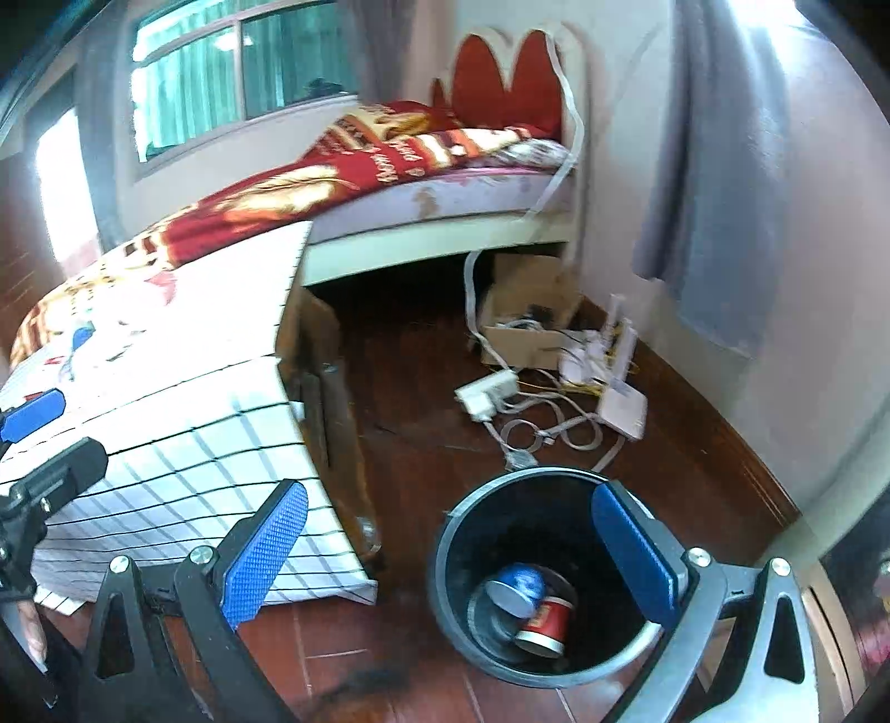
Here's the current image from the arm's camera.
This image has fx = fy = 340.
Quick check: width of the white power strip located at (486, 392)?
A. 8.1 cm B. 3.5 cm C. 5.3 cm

A.

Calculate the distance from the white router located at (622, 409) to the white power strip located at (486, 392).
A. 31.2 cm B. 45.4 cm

A.

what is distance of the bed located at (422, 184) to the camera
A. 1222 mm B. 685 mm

B.

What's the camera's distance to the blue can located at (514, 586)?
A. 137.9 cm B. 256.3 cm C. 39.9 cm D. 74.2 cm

C.

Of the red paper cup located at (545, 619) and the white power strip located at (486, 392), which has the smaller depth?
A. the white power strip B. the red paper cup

B.

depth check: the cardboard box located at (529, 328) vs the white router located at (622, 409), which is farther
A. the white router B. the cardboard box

B.

